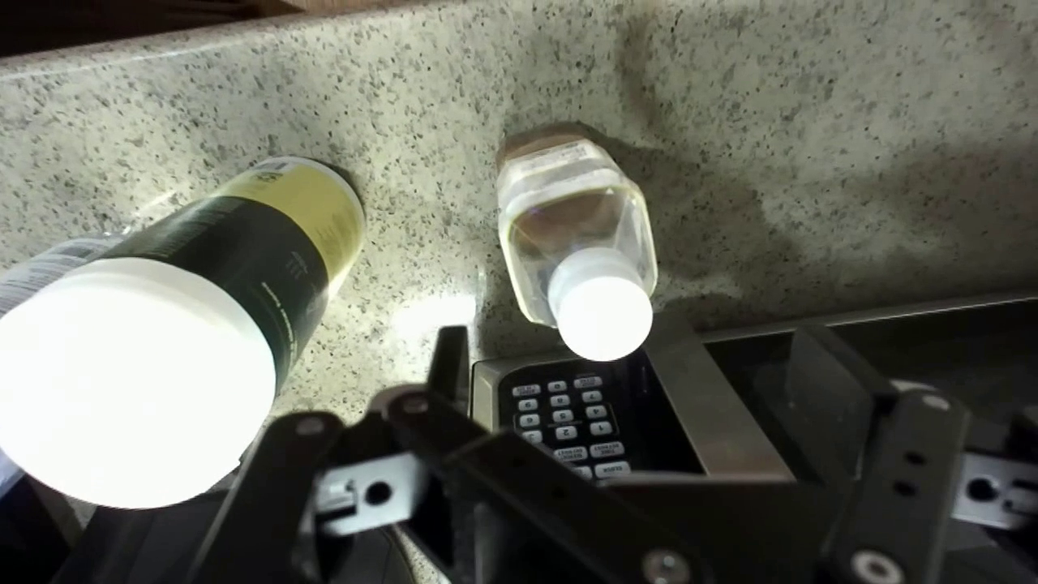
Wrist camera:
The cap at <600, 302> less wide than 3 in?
Yes.
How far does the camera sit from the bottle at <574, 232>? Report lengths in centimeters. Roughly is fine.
The depth of the bottle at <574, 232> is 22 cm.
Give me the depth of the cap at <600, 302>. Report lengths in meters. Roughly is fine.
In camera coordinates, the cap at <600, 302> has a depth of 0.19 m.
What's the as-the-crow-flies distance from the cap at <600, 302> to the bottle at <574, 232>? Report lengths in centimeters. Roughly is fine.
Between the cap at <600, 302> and the bottle at <574, 232>, the distance is 4 cm.
